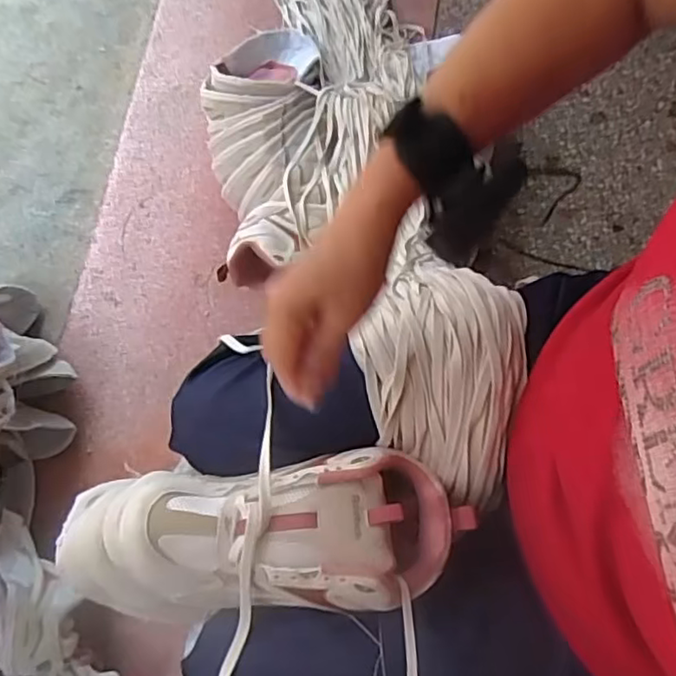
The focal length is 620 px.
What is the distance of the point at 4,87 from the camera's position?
1234 mm

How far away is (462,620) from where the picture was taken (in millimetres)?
432

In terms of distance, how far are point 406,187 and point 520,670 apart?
32.5 cm

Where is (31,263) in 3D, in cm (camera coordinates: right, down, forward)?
(-52.0, -12.7, 106.0)

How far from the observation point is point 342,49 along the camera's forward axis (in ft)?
3.638

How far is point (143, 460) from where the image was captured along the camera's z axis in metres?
0.915

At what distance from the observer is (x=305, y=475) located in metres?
0.439

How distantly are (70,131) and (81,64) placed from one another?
0.148 meters

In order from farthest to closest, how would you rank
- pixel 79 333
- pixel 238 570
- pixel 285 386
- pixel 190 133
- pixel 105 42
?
pixel 105 42
pixel 190 133
pixel 79 333
pixel 238 570
pixel 285 386

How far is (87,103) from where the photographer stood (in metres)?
1.181

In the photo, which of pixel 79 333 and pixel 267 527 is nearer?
pixel 267 527

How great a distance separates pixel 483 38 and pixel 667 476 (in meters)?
0.237

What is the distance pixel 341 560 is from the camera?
1.334 feet

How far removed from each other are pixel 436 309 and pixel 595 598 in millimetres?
219

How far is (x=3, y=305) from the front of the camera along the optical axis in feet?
3.286

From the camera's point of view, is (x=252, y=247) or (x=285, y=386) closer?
(x=285, y=386)

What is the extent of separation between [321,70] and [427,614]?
895 mm

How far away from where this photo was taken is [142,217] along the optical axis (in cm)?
104.9

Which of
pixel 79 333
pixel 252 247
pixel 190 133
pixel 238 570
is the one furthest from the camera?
pixel 190 133

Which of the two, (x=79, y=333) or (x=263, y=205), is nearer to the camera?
(x=263, y=205)

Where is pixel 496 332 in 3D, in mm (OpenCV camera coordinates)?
(114, -4, 450)

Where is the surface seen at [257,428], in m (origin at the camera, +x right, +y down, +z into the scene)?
(-0.060, 0.067, 0.464)

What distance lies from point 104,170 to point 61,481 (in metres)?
0.547
